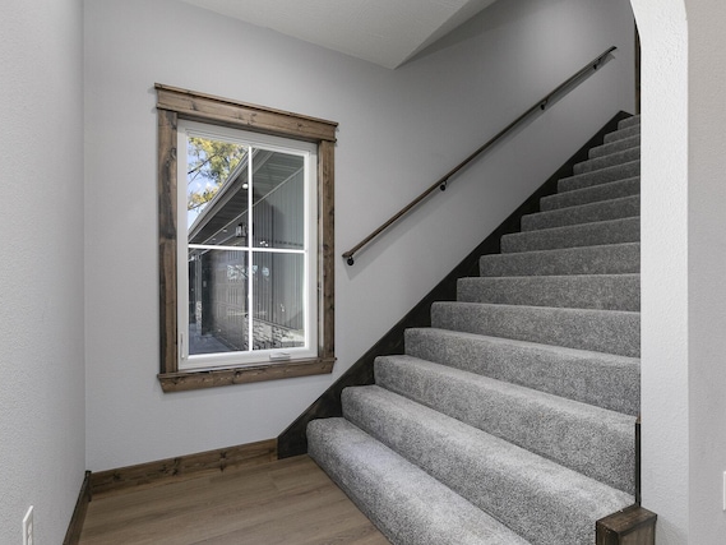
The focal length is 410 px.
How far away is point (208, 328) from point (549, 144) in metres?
3.20

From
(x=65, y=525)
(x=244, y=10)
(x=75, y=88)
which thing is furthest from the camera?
(x=244, y=10)

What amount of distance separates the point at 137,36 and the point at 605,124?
4173 millimetres

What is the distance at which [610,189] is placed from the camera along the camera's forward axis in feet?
10.4

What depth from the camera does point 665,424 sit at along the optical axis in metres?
1.17

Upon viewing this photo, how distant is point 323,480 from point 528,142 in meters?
3.04

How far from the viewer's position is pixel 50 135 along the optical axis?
1289 millimetres

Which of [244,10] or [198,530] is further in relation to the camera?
[244,10]

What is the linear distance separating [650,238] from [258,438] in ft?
6.75

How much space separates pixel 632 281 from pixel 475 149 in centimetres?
164

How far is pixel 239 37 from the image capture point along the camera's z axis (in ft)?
7.46

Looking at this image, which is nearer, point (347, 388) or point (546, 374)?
point (546, 374)

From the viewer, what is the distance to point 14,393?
3.01 feet

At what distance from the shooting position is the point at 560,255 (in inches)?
104

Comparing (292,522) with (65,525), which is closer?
(65,525)

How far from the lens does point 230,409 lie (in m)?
2.23

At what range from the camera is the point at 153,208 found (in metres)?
2.06

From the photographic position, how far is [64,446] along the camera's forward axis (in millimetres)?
1434

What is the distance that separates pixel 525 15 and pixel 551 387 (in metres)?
3.18

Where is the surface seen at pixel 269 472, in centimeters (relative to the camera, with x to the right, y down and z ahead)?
(-50, 107, 220)

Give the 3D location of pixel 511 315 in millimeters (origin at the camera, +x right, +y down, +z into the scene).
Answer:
(811, 238, 2306)

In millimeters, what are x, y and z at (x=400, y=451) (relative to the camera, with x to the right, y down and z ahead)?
(177, 861, 2005)

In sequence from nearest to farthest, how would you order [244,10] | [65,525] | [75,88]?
[65,525] < [75,88] < [244,10]
